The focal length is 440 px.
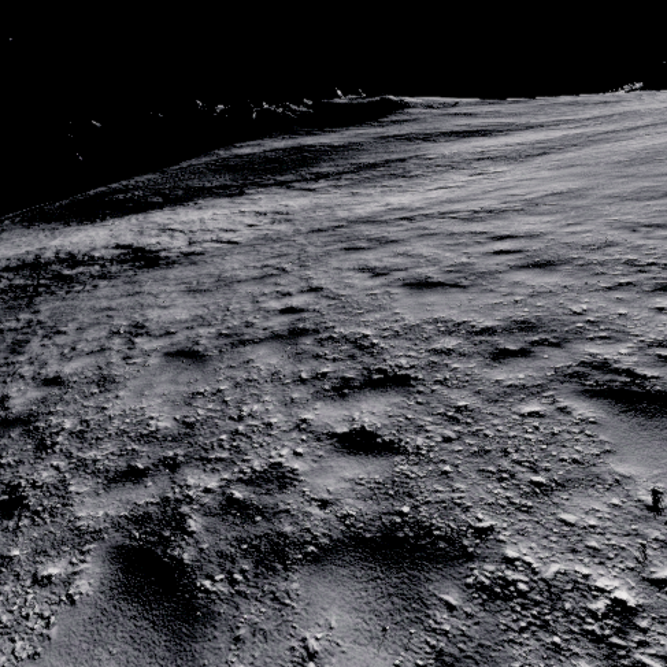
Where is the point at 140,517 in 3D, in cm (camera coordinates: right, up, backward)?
(-165, -156, -358)

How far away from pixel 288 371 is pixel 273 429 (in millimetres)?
1219

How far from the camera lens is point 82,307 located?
1148 cm

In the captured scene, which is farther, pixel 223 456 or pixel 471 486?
pixel 223 456

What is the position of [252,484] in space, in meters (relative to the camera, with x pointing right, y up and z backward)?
(-0.70, -1.30, -3.68)

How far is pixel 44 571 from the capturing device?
127 inches

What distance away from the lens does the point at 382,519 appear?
307cm

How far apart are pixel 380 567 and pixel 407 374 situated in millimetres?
2397

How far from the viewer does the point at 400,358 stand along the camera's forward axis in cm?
522

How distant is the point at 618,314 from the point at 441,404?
2.55 meters

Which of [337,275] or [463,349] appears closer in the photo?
[463,349]

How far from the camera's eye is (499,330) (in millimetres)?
5362

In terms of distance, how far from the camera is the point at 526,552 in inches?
104

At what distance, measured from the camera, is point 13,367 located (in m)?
8.18

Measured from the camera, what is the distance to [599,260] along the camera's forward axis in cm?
691

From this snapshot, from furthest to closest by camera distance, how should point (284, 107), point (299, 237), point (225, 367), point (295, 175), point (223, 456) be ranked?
point (284, 107)
point (295, 175)
point (299, 237)
point (225, 367)
point (223, 456)

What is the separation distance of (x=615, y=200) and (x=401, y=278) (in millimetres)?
6054

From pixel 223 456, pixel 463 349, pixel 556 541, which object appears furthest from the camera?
pixel 463 349

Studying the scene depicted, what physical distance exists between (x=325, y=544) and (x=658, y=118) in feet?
129

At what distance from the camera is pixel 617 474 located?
3.06m

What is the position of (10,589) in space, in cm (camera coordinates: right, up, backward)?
(-247, -196, -314)

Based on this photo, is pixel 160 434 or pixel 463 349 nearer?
pixel 160 434

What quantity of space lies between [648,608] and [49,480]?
5.03 metres
